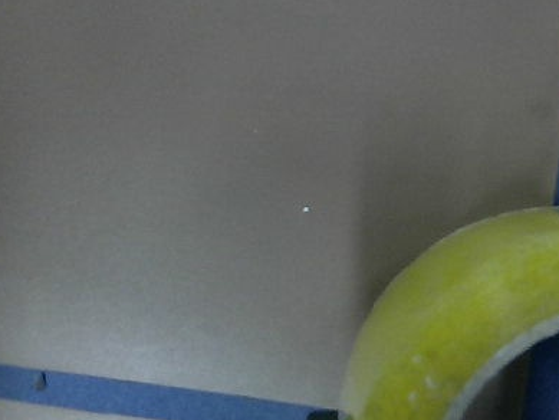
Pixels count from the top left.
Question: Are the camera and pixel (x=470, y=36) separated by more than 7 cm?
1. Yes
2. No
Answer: 1

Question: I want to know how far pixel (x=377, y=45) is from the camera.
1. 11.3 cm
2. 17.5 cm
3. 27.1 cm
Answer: 2

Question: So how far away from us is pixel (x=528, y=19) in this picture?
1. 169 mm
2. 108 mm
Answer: 1

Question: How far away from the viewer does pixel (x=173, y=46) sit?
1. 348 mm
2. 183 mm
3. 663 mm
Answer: 2

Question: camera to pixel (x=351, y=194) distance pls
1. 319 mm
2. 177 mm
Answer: 2

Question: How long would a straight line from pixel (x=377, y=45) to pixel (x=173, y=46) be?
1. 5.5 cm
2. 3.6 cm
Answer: 1

